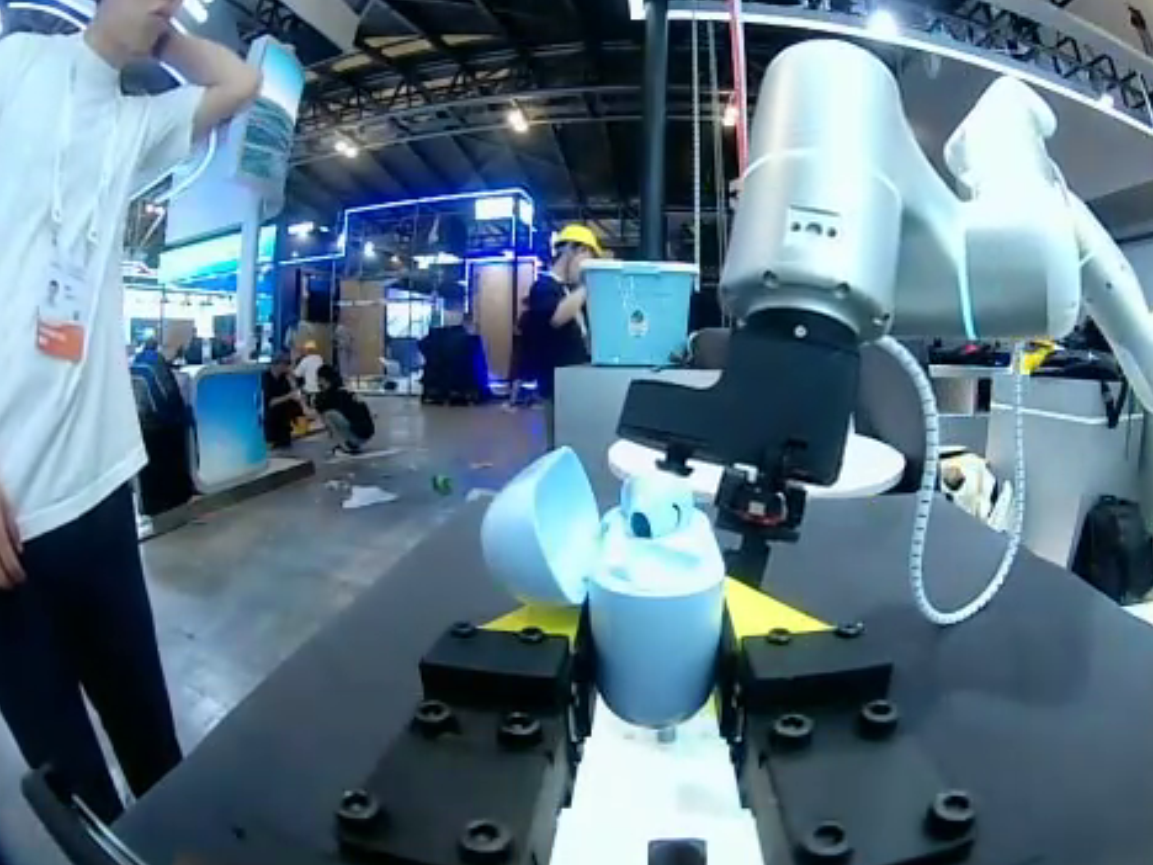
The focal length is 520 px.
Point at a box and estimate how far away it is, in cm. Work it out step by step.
Pixel: (639, 299)
Edge pixels: (588, 312), (689, 315)
Size in pixels = √((689 − 588)² + (315 − 312)²) = 101 px
True size ≈ 31.0 cm
Distance from the camera = focal length × true size / size in pixels = 520 × 31.0 / 101 = 159.6 cm
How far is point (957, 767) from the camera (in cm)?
18.0
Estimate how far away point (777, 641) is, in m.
0.082
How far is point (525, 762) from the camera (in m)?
0.059
